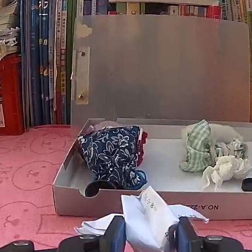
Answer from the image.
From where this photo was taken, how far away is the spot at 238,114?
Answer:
Around 49.5 cm.
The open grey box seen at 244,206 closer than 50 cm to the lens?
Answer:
Yes.
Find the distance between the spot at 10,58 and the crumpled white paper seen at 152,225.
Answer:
Around 41.5 cm.
